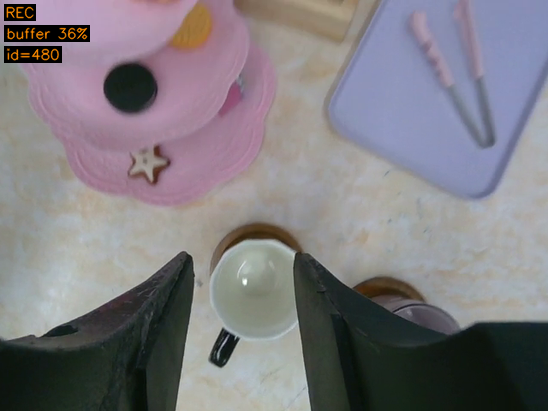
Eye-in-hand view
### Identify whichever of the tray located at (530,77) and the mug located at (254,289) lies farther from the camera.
The tray

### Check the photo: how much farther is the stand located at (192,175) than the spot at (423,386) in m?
0.372 meters

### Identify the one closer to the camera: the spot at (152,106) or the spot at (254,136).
The spot at (152,106)

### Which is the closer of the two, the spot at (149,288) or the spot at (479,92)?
The spot at (149,288)

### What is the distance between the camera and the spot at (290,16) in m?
0.430 meters

